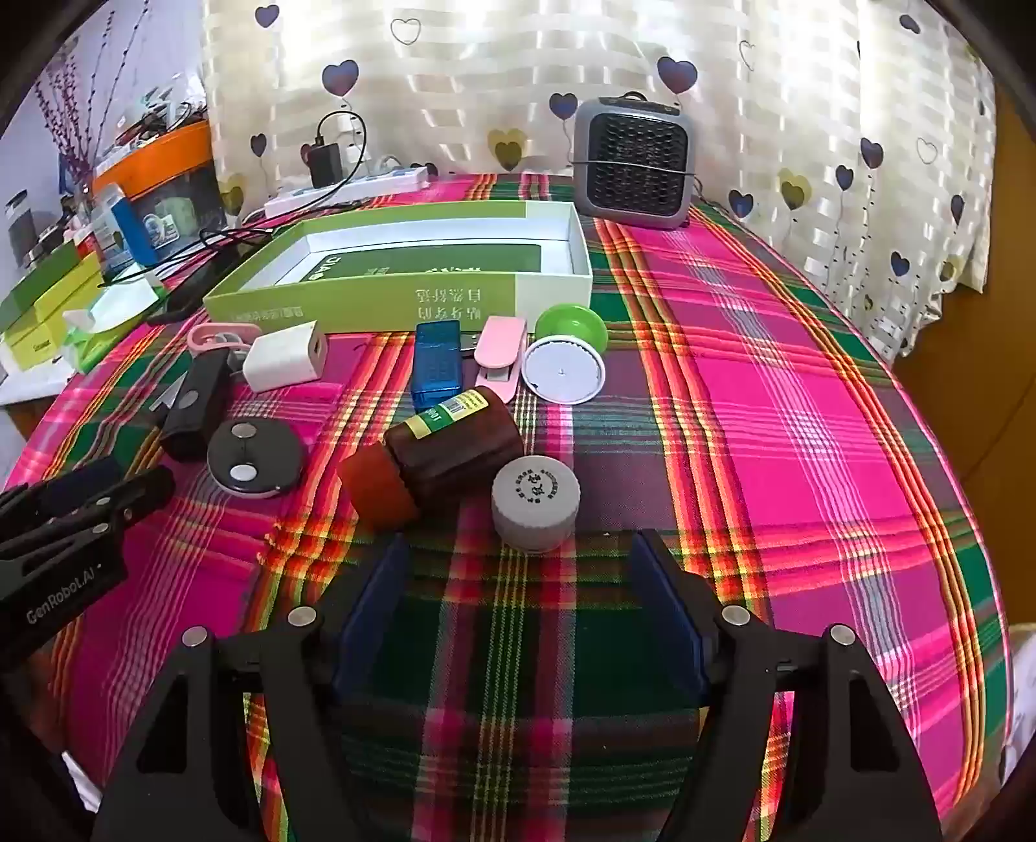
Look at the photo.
With y growing downward, would a filter keeping objects whose y is greater than the y of the pink clip keep the grey round cap at column 535, row 502? Answer in JSON.
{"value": "yes"}
If someone behind the camera can't find the white charger, should I say check to the right or left of the pink clip? Answer in JSON.
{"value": "left"}
In the camera image, which one lacks the other on its left side: the white charger or the pink clip? Answer in JSON.
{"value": "the white charger"}
If the white charger and the grey round cap at column 535, row 502 were towed in a line straight toward the camera, would the grey round cap at column 535, row 502 be in front? Answer in JSON.
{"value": "yes"}
Would it be a mistake to say the red cap at column 378, row 488 is farther from the camera than the white charger? Answer in JSON.
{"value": "yes"}
If you edit the photo so the red cap at column 378, row 488 and the grey round cap at column 535, row 502 trade places, would the grey round cap at column 535, row 502 then be on the left or right of the red cap at column 378, row 488? Answer in JSON.
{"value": "left"}
